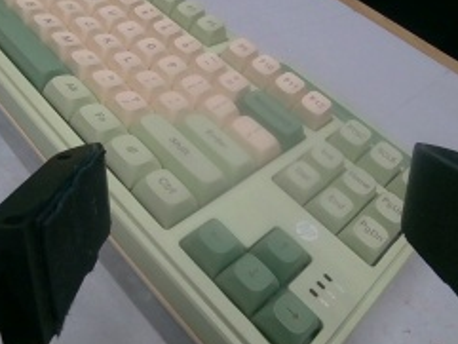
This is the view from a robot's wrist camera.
| breadth of the Ctrl key located at (160, 191) (millimetres) | 22 |
| farther from lens, the keyboard or the Ctrl key located at (160, 191) | keyboard |
| the green space bar distance from lens (millimetres) | 202 |
